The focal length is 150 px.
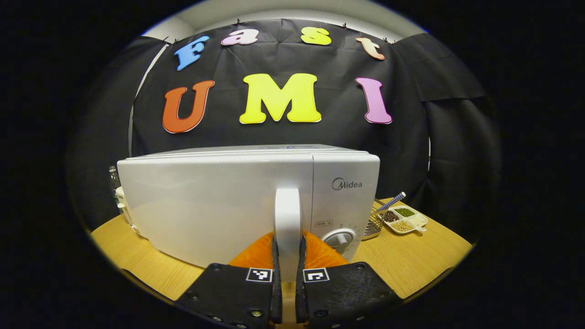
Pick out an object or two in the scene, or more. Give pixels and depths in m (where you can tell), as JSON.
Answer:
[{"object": "round control dial", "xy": [341, 239], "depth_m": 0.134}, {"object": "microwave oven", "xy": [206, 201], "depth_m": 0.126}, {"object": "clear bottle", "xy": [113, 178]}, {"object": "small wire basket", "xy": [374, 224]}, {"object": "wooden bench", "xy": [412, 261]}]

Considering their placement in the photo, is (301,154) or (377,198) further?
(377,198)

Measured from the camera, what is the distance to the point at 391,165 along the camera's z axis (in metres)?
0.593

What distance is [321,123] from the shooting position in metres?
0.581

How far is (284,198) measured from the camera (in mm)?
117

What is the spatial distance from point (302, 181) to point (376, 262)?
10.42 inches

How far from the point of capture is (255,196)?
127 mm

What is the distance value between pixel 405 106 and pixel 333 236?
840mm

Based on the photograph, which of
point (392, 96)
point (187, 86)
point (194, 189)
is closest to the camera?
point (194, 189)

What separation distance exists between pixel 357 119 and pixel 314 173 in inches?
23.54

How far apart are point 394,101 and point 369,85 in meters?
0.168

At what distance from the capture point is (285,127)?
57.3cm

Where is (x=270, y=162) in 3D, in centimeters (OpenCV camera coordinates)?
(-1.7, -0.4, 12.3)

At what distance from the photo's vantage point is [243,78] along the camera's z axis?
52.9 cm

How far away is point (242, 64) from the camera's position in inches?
20.31

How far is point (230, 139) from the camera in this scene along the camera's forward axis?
55.3 cm

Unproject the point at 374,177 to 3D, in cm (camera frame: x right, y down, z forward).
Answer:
(8.5, 1.4, 13.0)

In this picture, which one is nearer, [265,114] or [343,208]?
[343,208]
